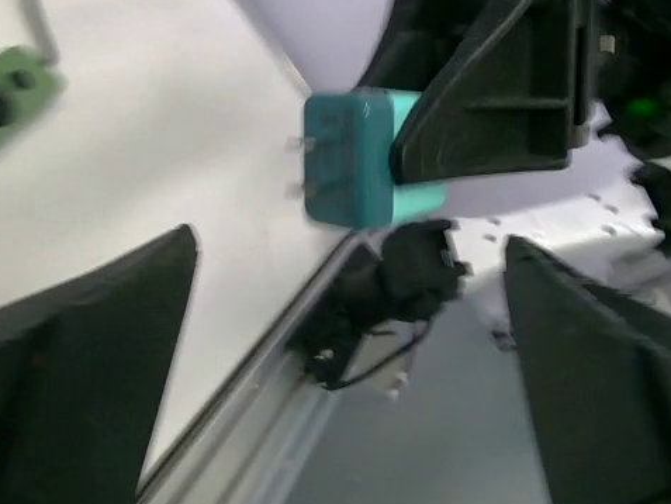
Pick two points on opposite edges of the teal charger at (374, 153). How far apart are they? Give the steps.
Physical size: about 4.1 cm
Opposite edges: (374, 89), (374, 225)
Size in pixels = 225 - 89 = 136 px
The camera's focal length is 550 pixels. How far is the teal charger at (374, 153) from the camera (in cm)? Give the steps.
Distance = focal length * physical size / size in pixels = 550 * 4.1 / 136 = 16.6 cm
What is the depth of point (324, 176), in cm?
17.0
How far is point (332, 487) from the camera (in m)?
0.48
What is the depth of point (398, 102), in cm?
17.1
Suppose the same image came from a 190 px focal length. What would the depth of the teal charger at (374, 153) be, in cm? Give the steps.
Distance = focal length * physical size / size in pixels = 190 * 4.1 / 136 = 5.7 cm
